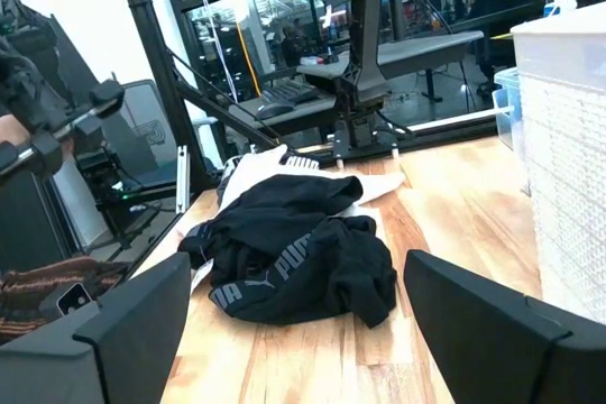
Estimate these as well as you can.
The end effector points straight at the white basket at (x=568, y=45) after shifting 4.8 in to the right and 2.6 in up.
Only counting the approach direction, the white basket is forward of the fingertip plane by 3.2 in.
To be aimed dead at the black cloth at (x=303, y=269), I should move in my camera view down.
